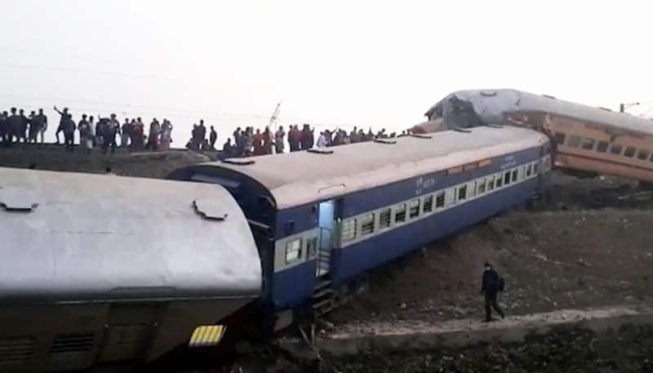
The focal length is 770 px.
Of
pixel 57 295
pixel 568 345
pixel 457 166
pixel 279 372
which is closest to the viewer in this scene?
pixel 57 295

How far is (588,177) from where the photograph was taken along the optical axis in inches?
1028

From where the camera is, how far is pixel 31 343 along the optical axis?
8.22 meters

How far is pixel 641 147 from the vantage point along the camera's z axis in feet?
85.8

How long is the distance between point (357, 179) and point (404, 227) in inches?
83.8

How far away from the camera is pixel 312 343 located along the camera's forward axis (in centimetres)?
1232

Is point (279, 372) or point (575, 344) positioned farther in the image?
point (575, 344)

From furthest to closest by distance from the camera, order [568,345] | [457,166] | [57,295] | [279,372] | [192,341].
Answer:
1. [457,166]
2. [568,345]
3. [279,372]
4. [192,341]
5. [57,295]

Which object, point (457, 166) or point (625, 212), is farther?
point (625, 212)

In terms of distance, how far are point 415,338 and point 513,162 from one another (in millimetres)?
9226

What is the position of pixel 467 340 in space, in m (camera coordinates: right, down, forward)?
(2.54, 2.78, 13.93)

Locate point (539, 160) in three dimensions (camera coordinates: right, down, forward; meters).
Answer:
(6.48, -0.79, 23.50)

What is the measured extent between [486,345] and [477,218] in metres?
5.69

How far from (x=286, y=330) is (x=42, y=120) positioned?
1363cm

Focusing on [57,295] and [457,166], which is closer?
[57,295]

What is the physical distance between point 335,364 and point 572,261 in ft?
29.1

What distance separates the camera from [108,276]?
8406mm

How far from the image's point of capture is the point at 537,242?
20.1 m

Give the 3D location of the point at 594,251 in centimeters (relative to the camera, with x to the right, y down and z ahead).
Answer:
(681, 166, 1966)

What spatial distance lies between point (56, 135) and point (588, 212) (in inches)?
628

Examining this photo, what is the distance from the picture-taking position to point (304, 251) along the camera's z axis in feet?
40.2

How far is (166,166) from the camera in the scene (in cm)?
2241

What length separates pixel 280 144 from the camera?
24.4m
